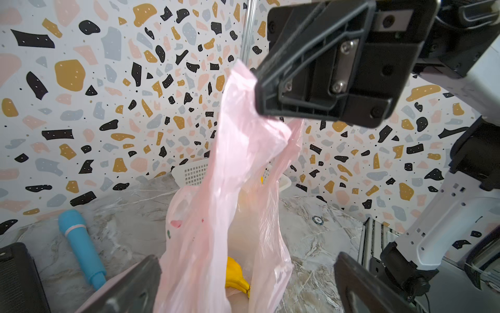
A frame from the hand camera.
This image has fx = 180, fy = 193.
hand move to the plastic bag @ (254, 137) (centimetres): 0.4 right, then 5.7 up, then 2.8 forward
